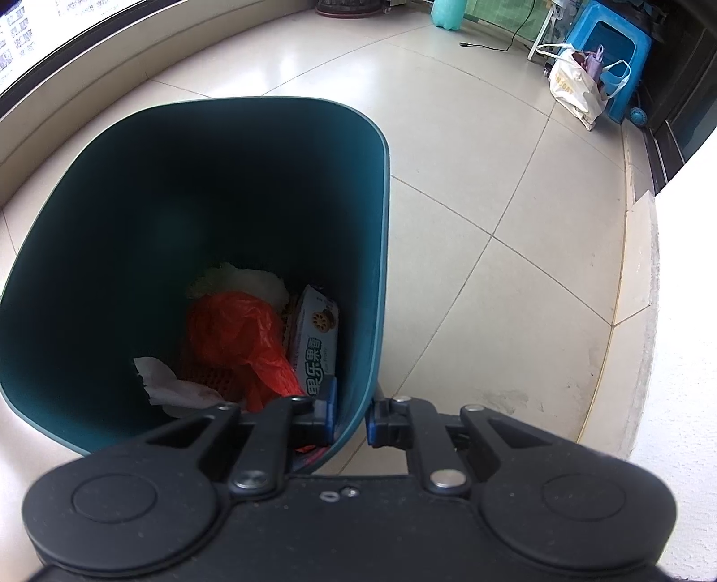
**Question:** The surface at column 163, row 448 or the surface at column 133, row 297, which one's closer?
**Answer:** the surface at column 163, row 448

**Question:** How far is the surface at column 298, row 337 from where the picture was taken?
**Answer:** 33.2 cm

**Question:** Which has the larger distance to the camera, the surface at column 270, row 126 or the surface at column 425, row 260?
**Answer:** the surface at column 425, row 260

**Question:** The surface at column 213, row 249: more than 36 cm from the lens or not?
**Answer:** nope

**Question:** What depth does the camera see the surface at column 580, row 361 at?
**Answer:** 44.8 cm

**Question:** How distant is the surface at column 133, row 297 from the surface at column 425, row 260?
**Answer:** 39.2 cm

